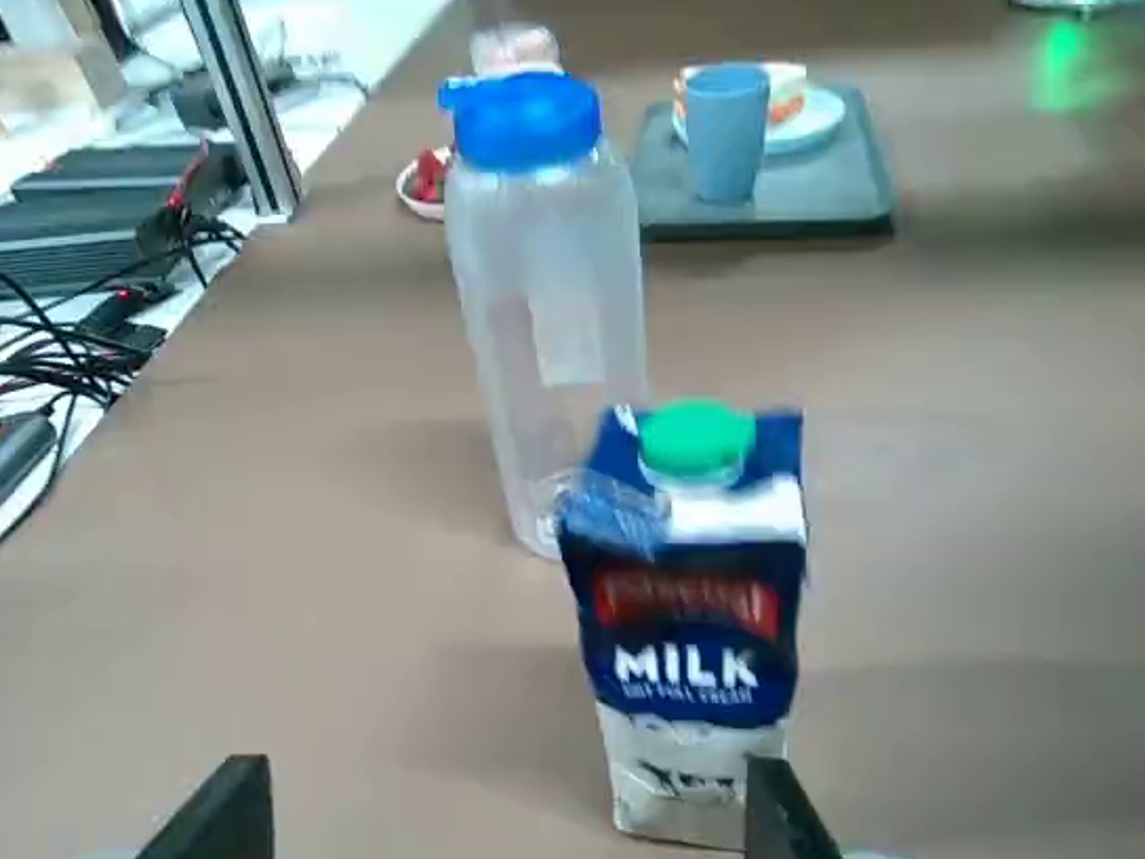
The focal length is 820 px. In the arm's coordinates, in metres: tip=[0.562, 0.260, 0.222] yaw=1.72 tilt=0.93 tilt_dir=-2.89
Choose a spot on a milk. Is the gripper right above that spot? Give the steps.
Milk: pixel (691, 638)
Spot straight below the gripper: below the image
Gap right in the image ~ 0.040 m
Gap up in the image ~ 0.082 m
Image right, in the arm's axes = (cos(yaw), sin(yaw)) = (cos(1.72), sin(1.72)) = (-0.149, 0.989)
Image up, in the arm's axes = (-sin(yaw), cos(yaw)) = (-0.989, -0.149)
Move = gap right * image right + gap up * image up = 0.040 * (-0.149, 0.989) + 0.082 * (-0.989, -0.149) = (-0.087, 0.027) m
New position = tip + move = (0.562, 0.260) + (-0.087, 0.027) = (0.475, 0.287) m
Distance to move = sqrt((-0.087)**2 + 0.027**2) = 0.091 m
Lined up (within 0.02 m)? 0.091 >= 0.02, so no
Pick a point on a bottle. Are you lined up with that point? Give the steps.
Bottle: pixel (548, 323)
Spot straight below the gripper: below the image
Gap right in the image ~ -0.008 m
Gap up in the image ~ 0.256 m
Image right, in the arm's axes = (cos(yaw), sin(yaw)) = (cos(1.72), sin(1.72)) = (-0.149, 0.989)
Image up, in the arm's axes = (-sin(yaw), cos(yaw)) = (-0.989, -0.149)
Move = gap right * image right + gap up * image up = -0.008 * (-0.149, 0.989) + 0.256 * (-0.989, -0.149) = (-0.252, -0.046) m
New position = tip + move = (0.562, 0.260) + (-0.252, -0.046) = (0.310, 0.214) m
Distance to move = sqrt((-0.252)**2 + (-0.046)**2) = 0.256 m
Lined up (within 0.02 m)? 0.256 >= 0.02, so no
